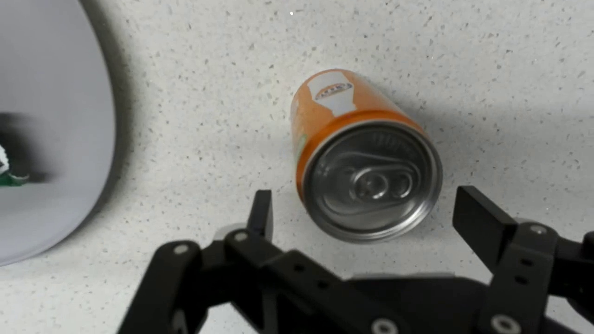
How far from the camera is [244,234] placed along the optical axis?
0.370ft

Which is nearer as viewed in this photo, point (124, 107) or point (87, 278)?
point (124, 107)

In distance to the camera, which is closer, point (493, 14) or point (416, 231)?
point (493, 14)

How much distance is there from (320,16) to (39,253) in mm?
249

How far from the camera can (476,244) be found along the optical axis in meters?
0.141

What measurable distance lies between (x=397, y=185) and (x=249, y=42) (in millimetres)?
128

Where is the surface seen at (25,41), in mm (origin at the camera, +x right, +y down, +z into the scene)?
(-156, -69, 192)

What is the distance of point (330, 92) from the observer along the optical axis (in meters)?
0.158

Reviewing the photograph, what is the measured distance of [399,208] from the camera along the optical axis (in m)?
0.135

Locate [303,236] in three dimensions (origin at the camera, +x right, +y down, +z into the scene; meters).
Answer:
(0.002, 0.057, 0.264)

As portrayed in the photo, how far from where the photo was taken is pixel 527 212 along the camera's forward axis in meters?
0.266

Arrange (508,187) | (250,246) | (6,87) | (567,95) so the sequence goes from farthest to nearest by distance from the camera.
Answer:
1. (508,187)
2. (567,95)
3. (6,87)
4. (250,246)

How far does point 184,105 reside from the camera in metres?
0.217

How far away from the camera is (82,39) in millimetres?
190

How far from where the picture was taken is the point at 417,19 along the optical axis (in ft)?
0.665

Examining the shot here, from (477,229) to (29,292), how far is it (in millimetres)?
327

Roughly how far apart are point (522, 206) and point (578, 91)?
9.0 centimetres

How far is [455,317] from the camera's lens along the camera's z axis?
0.079 m

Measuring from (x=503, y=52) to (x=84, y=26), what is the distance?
9.78 inches

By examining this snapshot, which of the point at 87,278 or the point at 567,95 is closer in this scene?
the point at 567,95

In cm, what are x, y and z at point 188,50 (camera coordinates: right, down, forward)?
(-6.7, -6.7, 20.3)

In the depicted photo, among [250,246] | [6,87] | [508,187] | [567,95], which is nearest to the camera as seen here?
[250,246]
